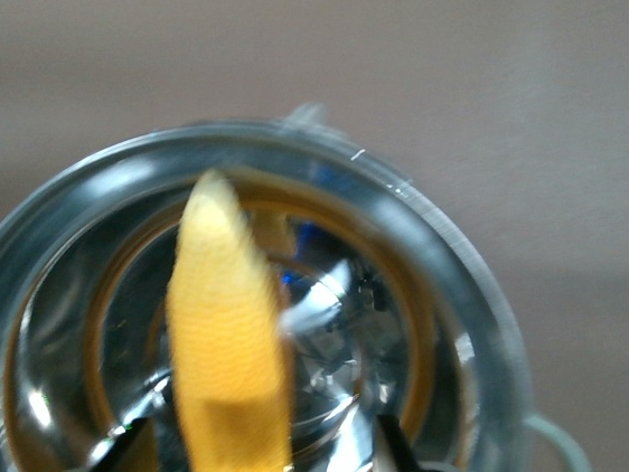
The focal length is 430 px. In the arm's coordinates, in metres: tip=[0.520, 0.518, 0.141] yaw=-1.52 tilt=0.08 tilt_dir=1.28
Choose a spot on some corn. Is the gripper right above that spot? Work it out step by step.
Corn: pixel (233, 405)
Where the gripper would land: (274, 400)
Offset right in the picture ≈ -0.018 m
Offset up in the picture ≈ 0.000 m
Picture right, in the arm's axes = (cos(yaw), sin(yaw)) = (cos(-1.52), sin(-1.52)) = (0.051, -0.999)
Picture up, in the arm's axes = (-sin(yaw), cos(yaw)) = (0.999, 0.051)
Move = offset right · picture right + offset up · picture up = -0.018 · (0.051, -0.999) + 0.000 · (0.999, 0.051) = (-0.001, 0.018) m
Goal = tip + move = (0.520, 0.518) + (-0.001, 0.018) = (0.519, 0.536) m
Length of the move = √((-0.001)² + 0.018²) = 0.018 m
Lined up (within 0.02 m)? 0.018 < 0.02, so yes
